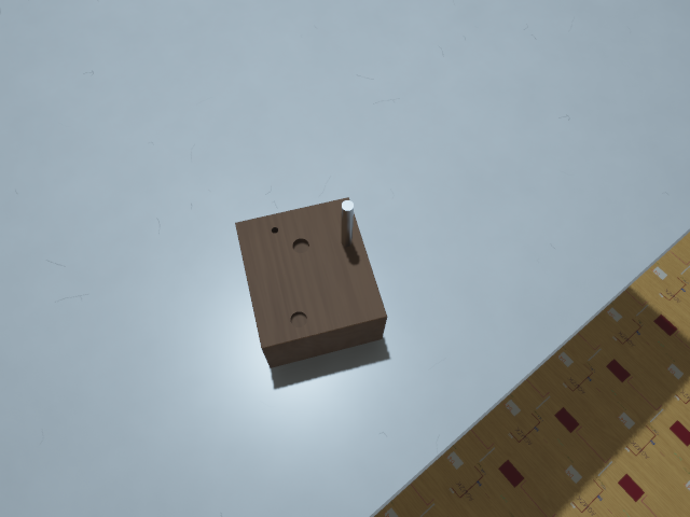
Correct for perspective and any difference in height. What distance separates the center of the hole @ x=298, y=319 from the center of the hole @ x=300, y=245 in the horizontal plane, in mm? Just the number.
59
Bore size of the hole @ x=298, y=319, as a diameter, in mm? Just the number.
12
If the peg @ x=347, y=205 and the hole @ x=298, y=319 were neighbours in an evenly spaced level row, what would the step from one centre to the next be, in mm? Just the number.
71
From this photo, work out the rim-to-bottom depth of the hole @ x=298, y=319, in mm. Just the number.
4
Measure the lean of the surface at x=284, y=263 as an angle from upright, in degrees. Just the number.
90
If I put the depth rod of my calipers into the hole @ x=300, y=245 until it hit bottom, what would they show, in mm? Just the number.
5
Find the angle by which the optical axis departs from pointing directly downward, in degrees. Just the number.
26
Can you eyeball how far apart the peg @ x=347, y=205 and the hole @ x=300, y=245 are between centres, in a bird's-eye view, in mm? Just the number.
35
